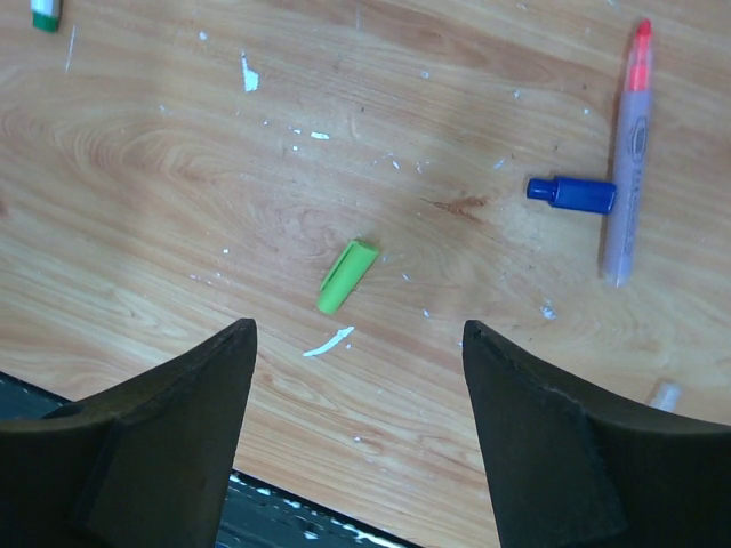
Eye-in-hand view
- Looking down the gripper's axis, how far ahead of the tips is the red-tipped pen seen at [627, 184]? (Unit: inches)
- Approximately 2.5 in
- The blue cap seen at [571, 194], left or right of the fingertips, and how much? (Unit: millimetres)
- Right 94 mm
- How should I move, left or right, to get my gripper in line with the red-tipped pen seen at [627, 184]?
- Right
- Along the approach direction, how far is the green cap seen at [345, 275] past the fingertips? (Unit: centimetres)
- Approximately 5.7 cm
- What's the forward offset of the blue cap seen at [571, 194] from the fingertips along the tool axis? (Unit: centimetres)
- Approximately 6.2 cm
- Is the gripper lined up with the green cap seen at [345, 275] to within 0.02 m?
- No
